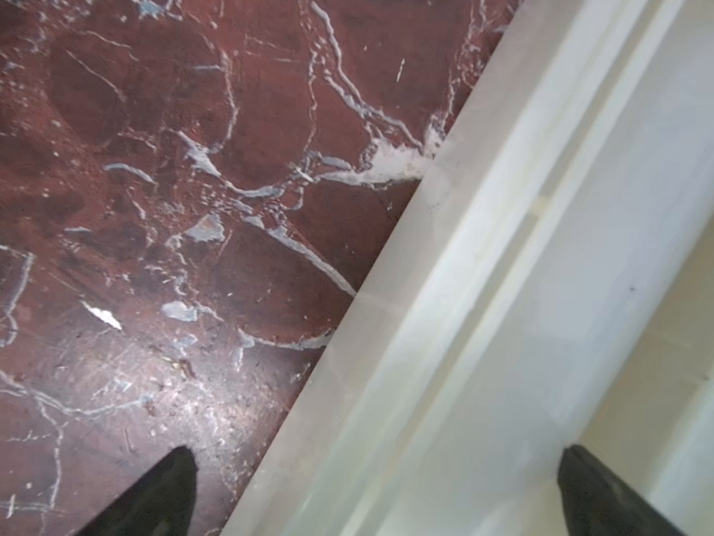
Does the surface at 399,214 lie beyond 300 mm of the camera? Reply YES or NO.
NO

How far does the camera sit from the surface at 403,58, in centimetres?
Depth: 14 cm.

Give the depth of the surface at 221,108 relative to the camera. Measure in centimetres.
14 cm, roughly.

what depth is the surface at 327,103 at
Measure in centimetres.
The depth is 14 cm.

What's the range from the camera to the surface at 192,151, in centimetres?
14 cm or so.

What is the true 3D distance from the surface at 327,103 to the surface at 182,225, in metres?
Roughly 0.07 m.

